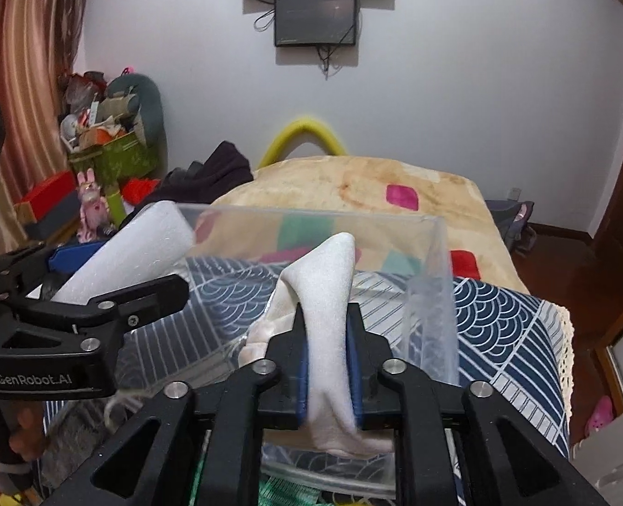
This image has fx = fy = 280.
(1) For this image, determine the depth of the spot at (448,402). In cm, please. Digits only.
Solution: 6
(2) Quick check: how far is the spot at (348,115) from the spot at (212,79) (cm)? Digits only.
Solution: 79
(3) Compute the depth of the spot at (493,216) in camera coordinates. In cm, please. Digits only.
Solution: 131
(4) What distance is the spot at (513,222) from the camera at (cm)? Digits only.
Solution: 123
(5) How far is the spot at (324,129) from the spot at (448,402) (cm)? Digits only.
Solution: 150
